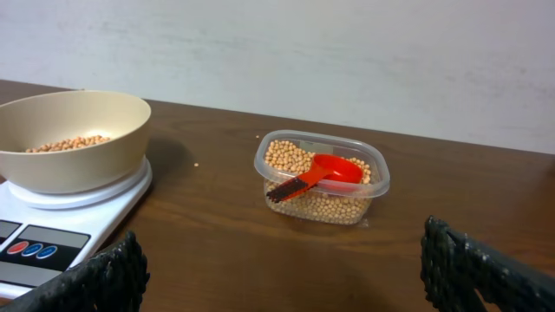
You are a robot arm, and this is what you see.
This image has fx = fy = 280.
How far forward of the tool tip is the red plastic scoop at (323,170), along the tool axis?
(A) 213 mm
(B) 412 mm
A

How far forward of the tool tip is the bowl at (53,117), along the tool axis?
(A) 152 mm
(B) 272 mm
B

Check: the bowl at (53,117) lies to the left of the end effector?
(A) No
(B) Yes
B

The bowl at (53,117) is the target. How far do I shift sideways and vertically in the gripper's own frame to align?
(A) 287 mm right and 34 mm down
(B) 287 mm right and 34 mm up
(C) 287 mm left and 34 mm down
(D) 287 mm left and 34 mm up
C

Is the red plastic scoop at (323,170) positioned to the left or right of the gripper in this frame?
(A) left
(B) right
B

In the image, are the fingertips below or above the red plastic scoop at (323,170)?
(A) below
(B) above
A

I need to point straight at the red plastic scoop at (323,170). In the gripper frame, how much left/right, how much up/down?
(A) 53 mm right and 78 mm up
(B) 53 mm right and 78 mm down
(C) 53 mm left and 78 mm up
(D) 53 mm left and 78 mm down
B

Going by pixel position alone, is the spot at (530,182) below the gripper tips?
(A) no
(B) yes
A

